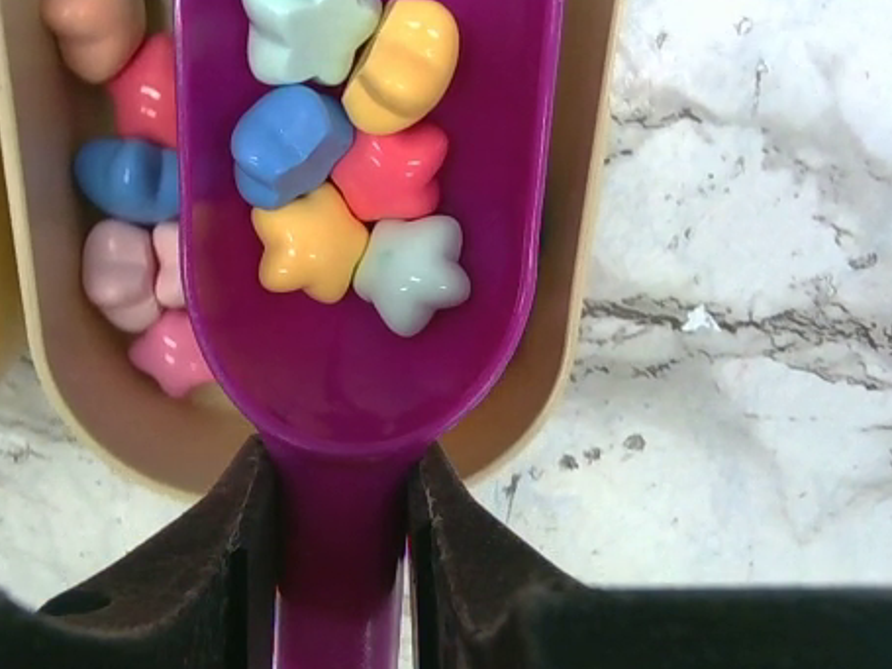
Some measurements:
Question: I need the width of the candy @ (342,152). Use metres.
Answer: 0.021 m

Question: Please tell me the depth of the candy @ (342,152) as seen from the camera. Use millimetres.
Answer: 134 mm

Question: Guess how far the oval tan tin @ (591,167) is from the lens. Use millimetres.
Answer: 134 mm

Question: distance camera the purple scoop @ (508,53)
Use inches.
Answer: 4.7 in

